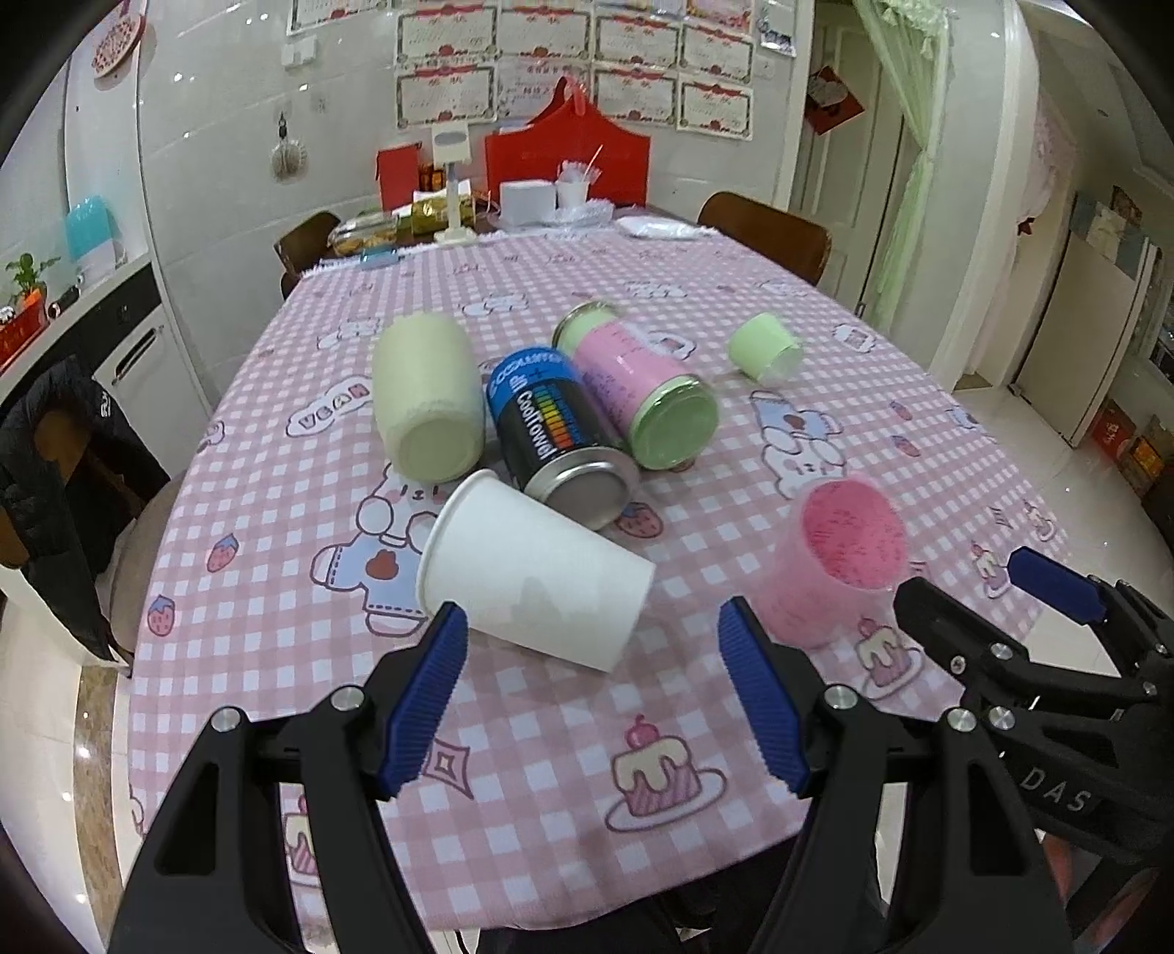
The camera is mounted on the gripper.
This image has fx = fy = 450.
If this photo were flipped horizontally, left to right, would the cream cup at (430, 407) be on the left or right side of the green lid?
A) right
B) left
A
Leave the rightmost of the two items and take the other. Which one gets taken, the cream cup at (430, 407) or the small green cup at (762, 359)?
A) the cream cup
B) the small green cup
A
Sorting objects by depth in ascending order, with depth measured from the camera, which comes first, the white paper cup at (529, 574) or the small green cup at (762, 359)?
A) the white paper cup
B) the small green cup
A
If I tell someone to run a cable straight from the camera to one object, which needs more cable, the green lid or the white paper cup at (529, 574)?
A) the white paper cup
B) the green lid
B
